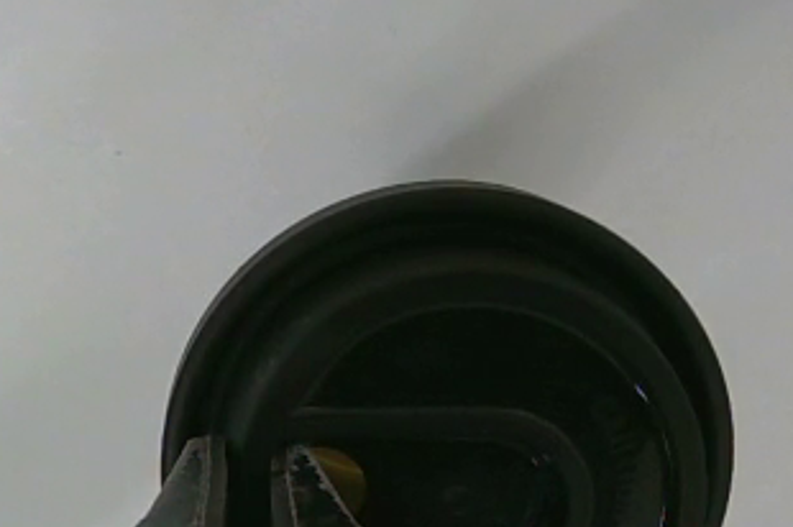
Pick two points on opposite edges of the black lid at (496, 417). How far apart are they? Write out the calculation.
True span ≈ 8.5 cm
Edge pixels: (162, 448), (727, 397)
Apparent span = √((727 - 162)² + (448 - 397)²) = 567 px
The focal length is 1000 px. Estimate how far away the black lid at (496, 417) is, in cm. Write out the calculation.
Distance from the camera = focal length · true span / apparent span = 1000 · 8.5 / 567 = 15.0 cm
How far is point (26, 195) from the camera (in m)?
0.290
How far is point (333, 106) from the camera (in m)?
0.288
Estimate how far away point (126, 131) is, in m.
0.287
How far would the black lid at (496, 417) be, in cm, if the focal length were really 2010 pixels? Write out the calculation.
Distance from the camera = focal length · true span / apparent span = 2010 · 8.5 / 567 = 30.1 cm
